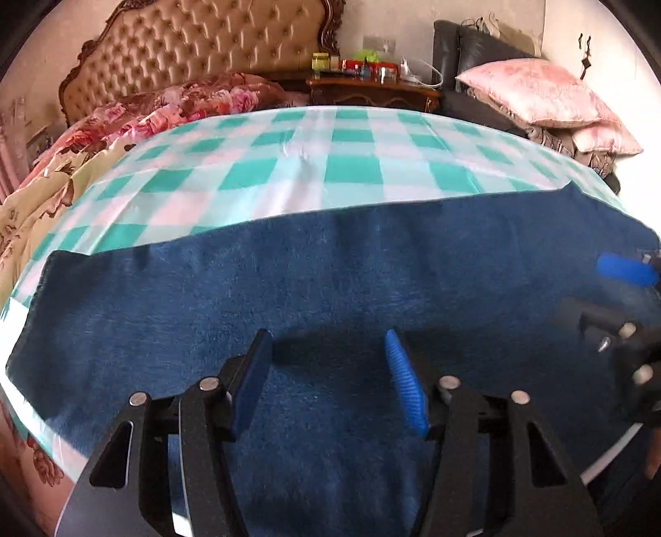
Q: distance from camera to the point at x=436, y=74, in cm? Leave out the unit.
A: 91.0
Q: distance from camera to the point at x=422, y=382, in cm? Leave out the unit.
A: 7.3
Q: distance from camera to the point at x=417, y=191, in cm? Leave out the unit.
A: 22.8
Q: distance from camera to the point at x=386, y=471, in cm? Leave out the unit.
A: 8.6
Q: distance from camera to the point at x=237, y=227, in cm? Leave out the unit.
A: 17.5
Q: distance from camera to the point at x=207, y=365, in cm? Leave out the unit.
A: 11.8
